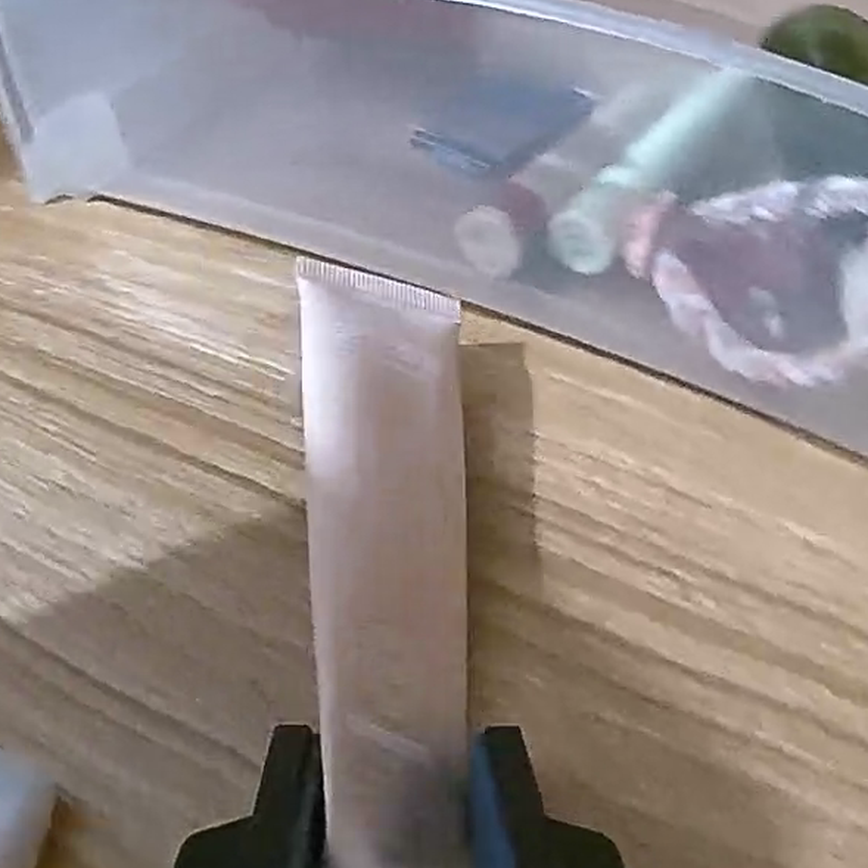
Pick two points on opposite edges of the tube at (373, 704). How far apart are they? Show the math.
Physical span ≈ 2.1 cm
Endpoints: (320, 706), (466, 702)
Span in the image = √((466 − 320)² + (706 − 702)²) = 146 px
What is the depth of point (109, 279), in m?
0.205
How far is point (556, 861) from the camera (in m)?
0.090
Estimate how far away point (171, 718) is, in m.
0.139
